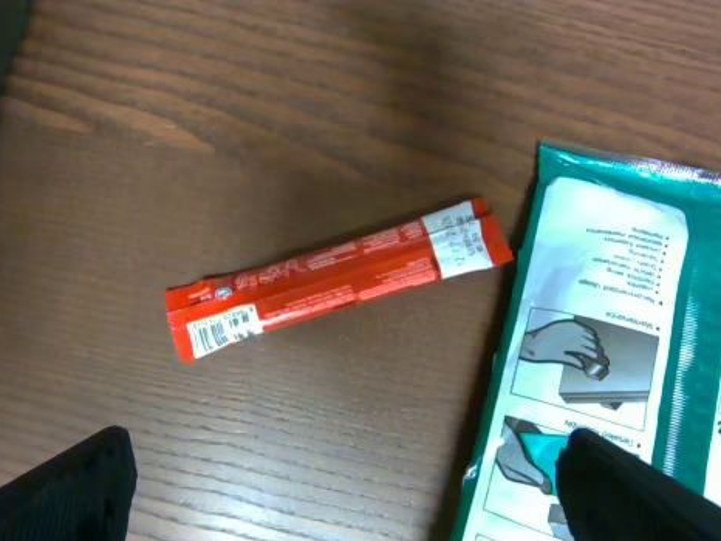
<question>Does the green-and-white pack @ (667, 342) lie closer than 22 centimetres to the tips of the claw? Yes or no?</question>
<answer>Yes</answer>
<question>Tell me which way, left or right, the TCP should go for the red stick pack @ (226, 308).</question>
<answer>left</answer>
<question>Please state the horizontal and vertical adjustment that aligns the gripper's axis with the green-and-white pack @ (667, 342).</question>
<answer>Right: 13.1 centimetres / down: 3.8 centimetres</answer>
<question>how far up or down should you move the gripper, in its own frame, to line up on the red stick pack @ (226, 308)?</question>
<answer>Down: 4.1 centimetres</answer>
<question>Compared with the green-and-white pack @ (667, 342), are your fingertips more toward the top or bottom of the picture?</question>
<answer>Bottom</answer>
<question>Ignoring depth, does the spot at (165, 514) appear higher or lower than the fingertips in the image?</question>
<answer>Lower</answer>
